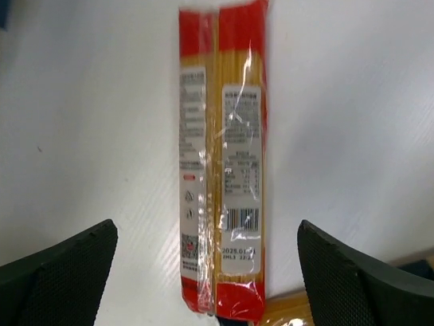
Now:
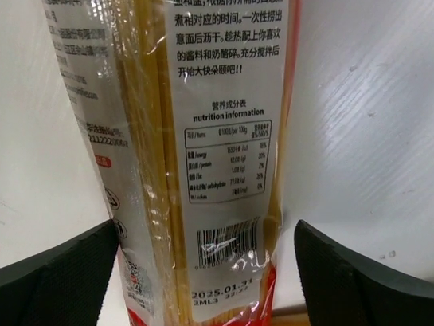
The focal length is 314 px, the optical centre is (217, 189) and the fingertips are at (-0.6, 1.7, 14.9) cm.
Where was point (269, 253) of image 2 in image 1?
[263, 232]
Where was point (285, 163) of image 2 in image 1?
[266, 182]
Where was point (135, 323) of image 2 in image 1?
[185, 286]
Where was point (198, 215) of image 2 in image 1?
[228, 200]
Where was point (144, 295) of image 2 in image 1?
[195, 257]
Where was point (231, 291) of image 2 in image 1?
[242, 253]
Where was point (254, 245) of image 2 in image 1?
[255, 224]
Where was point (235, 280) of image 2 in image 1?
[245, 246]
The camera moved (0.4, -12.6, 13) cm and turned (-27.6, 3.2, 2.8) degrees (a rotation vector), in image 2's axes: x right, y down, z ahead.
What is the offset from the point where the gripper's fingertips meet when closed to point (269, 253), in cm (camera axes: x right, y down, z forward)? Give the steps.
Match in image 1: (263, 232)
Lens distortion: small
Corrected for the turn = (263, 232) rotated by (27.6, -3.2, -2.8) degrees = (245, 74)
Disparity in y = 74 - 253 = -179 px
Pixels from centre = 74 - 189 = -115 px
Depth = (focal length × move down - pixels from centre × move ahead) / disparity = (314 × (-12.6) - (-115) × 13) / (-179) = (-3956.4 - (-1495)) / (-179) = -2461.4 / (-179) = 13.8 cm
Right of the camera = (x - centre x) × depth / focal length = (269 - 217) × 13.8 / 314 = 2.3 cm
Down from the camera = (y - centre y) × depth / focal length = (253 - 189) × 13.8 / 314 = 2.8 cm
Offset = (right, down, depth) - fingertips = (2.3, 2.8, 13.8) - (-0.6, 1.7, 14.9) = (2.9, 1.1, -1.1) cm
Between the fingers? maybe
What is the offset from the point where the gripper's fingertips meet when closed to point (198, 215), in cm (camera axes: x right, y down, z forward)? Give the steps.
Match in image 1: (228, 200)
Lens distortion: small
Corrected for the turn = (228, 200) rotated by (27.6, -3.2, -2.8) degrees = (207, 38)
Disparity in y = 38 - 215 = -177 px
Pixels from centre = 38 - 189 = -151 px
Depth = (focal length × move down - pixels from centre × move ahead) / disparity = (314 × (-12.6) - (-151) × 13) / (-177) = (-3956.4 - (-1963)) / (-177) = -1993.4 / (-177) = 11.3 cm
Right of the camera = (x - centre x) × depth / focal length = (198 - 217) × 11.3 / 314 = -0.7 cm
Down from the camera = (y - centre y) × depth / focal length = (215 - 189) × 11.3 / 314 = 0.9 cm
Offset = (right, down, depth) - fingertips = (-0.7, 0.9, 11.3) - (-0.6, 1.7, 14.9) = (-0.1, -0.8, -3.6) cm
Between the fingers? no
